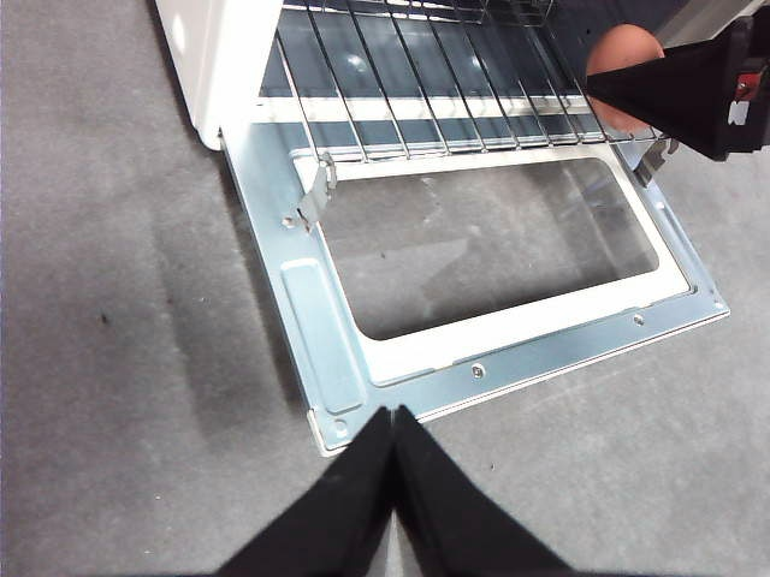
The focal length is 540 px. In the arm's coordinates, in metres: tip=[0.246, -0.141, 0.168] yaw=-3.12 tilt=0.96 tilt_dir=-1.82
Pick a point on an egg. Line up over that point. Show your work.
Egg: at (620, 61)
Where the gripper would land: (275, 522)
Offset right in the picture ~ 0.148 m
Offset up in the picture ~ 0.235 m
Picture right, in the arm's axes = (cos(yaw), sin(yaw)) = (cos(-3.12), sin(-3.12)) = (-1.000, -0.022)
Picture up, in the arm's axes = (-sin(yaw), cos(yaw)) = (0.022, -1.000)
Move = offset right * picture right + offset up * picture up = 0.148 * (-1.000, -0.022) + 0.235 * (0.022, -1.000) = (-0.143, -0.238) m
New position = tip + move = (0.246, -0.141) + (-0.143, -0.238) = (0.103, -0.379) m
Distance to move = sqrt((-0.143)**2 + (-0.238)**2) = 0.278 m
Lined up already (within 0.02 m)? 0.278 >= 0.02, so no
